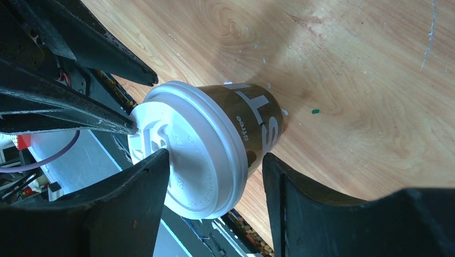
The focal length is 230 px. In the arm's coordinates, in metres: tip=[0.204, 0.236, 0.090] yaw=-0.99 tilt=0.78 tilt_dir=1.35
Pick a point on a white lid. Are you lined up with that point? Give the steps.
White lid: pixel (198, 156)
Going straight down, the gripper lands at: (215, 154)
Offset right in the image ≈ 0.010 m (measured in the arm's xy plane; from this camera angle, the point appears left of the landing spot)
Offset up in the image ≈ 0.014 m
Image right, in the arm's axes = (cos(yaw), sin(yaw)) = (cos(-0.99), sin(-0.99)) = (0.549, -0.836)
Image up, in the arm's axes = (-sin(yaw), cos(yaw)) = (0.836, 0.549)
Move = offset right · image right + offset up · image up = 0.010 · (0.549, -0.836) + 0.014 · (0.836, 0.549) = (0.017, -0.001) m
Goal = tip + move = (0.204, 0.236) + (0.017, -0.001) = (0.221, 0.235) m
Distance to move = √(0.017² + (-0.001)²) = 0.017 m
Lined up (within 0.02 m)? 0.017 < 0.02, so yes
